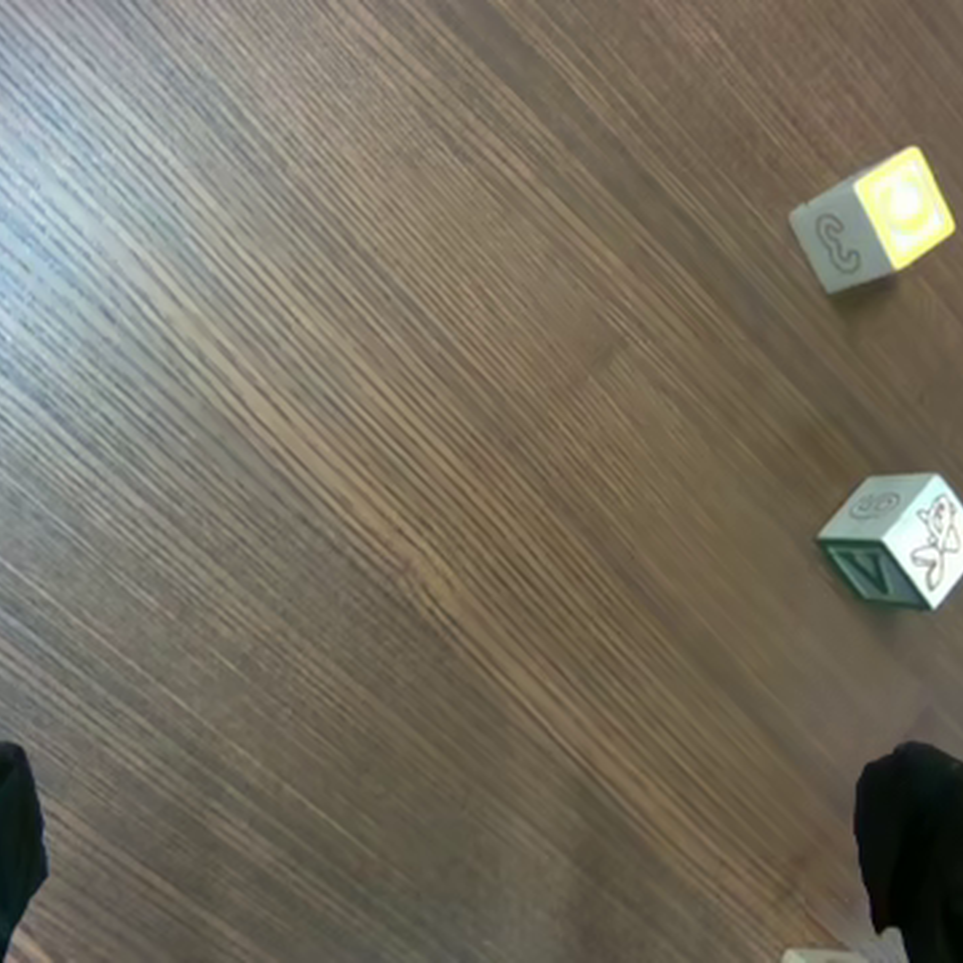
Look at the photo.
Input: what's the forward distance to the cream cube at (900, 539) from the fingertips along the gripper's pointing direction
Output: Roughly 0.153 meters ahead of the tips.
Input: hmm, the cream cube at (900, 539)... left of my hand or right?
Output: Should be right.
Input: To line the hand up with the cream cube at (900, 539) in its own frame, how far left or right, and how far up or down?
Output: The gripper should go 0.130 meters to the right and 0.055 meters down.
